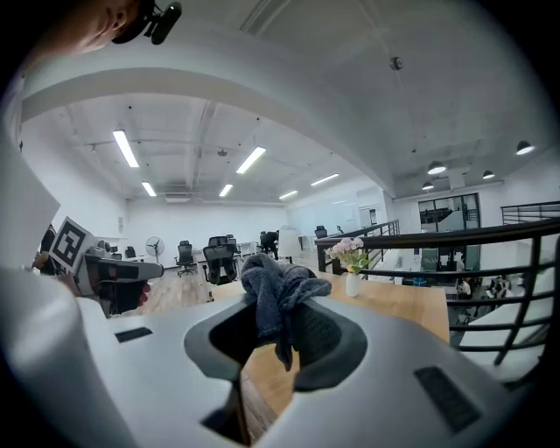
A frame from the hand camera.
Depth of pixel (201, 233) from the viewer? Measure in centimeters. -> ~493.7 cm
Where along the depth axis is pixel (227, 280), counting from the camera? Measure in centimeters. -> ~200.3 cm
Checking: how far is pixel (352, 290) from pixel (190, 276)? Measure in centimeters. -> ~437.8 cm
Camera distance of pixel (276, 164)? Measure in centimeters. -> ~439.0 cm
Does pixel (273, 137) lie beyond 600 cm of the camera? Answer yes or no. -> no
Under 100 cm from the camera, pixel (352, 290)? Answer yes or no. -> yes
